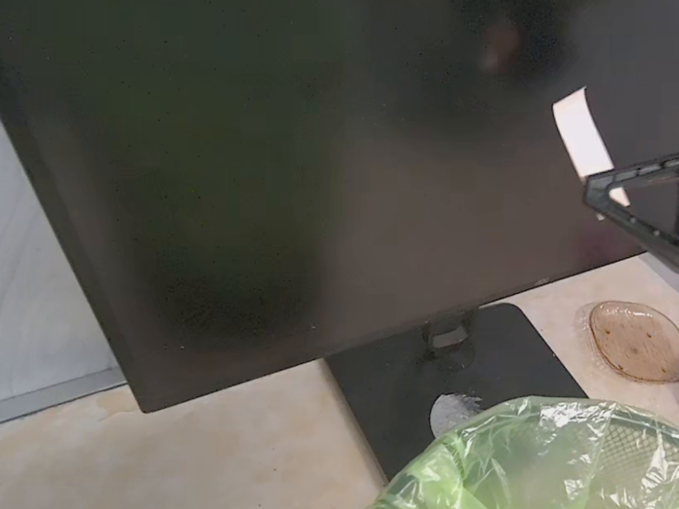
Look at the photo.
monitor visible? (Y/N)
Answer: Y
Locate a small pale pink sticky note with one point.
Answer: (580, 135)
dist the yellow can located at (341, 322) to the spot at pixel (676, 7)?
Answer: yellow can not found
